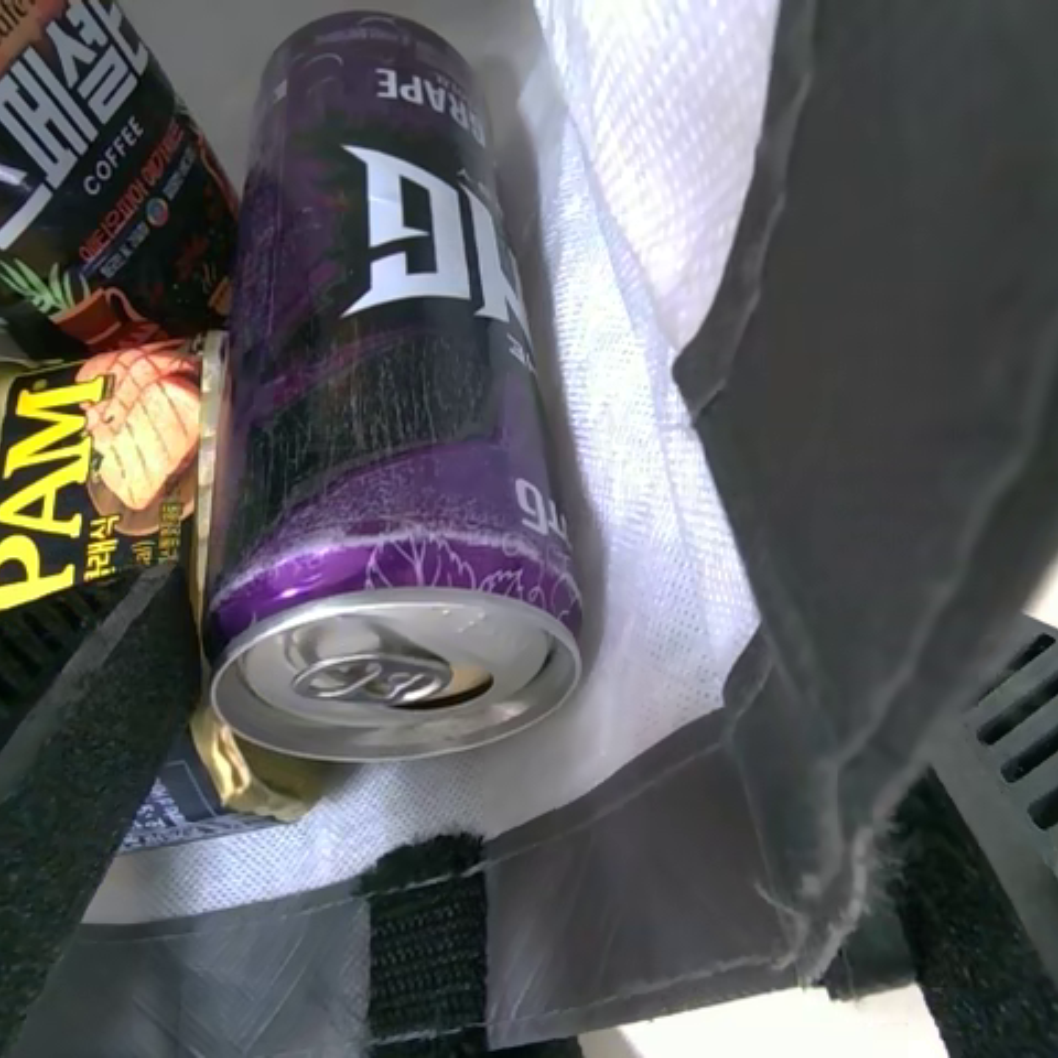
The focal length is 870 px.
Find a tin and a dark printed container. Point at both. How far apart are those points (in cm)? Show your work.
Tin: pixel (395, 596), depth ≈ 11.3 cm
Dark printed container: pixel (42, 203), depth ≈ 14.9 cm
Gap across the image ≈ 9.4 cm
Depth gap = 14.9 - 11.3 = 3.6 cm
Straight-line distance = √(gap across the image² + depth gap²) = √(9.4² + 3.6²) = 10.1 cm
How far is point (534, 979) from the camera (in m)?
0.13
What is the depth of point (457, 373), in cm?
13.1
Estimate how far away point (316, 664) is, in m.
0.12
